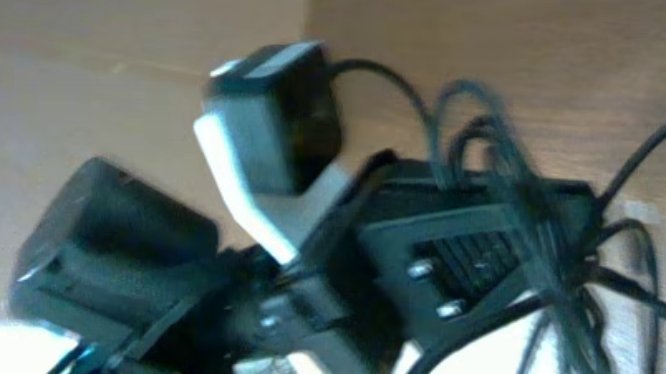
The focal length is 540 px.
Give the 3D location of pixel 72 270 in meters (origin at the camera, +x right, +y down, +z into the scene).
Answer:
(-0.098, 0.032, 0.218)

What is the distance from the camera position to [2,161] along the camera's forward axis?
2.589 ft

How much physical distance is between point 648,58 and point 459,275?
0.219 meters

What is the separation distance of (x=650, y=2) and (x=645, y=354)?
0.699ft

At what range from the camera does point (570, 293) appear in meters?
0.165

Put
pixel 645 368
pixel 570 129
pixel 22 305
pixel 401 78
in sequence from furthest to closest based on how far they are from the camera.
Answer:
pixel 401 78, pixel 570 129, pixel 645 368, pixel 22 305

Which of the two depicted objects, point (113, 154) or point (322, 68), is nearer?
point (322, 68)

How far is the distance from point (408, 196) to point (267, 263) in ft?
0.263

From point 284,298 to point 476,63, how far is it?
1.149 feet

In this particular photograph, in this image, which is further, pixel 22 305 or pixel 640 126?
pixel 640 126

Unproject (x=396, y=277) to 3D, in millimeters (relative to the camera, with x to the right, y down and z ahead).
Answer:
(23, 32, 191)

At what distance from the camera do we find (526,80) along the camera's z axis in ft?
1.327

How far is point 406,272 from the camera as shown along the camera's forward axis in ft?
0.616

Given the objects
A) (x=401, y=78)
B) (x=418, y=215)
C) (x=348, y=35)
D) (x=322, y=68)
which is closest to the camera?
(x=418, y=215)

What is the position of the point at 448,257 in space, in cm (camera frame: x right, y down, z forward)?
(4.1, 2.5, 18.4)

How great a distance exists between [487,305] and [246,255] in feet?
0.393

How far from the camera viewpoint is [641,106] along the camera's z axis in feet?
1.010

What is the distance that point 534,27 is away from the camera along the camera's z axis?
40.3 cm

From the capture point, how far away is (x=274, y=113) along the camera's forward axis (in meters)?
0.176

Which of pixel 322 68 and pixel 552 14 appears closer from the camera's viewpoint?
pixel 322 68

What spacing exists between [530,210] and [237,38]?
762mm

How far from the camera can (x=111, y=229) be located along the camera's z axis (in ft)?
0.734

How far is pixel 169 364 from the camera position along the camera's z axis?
25.3cm
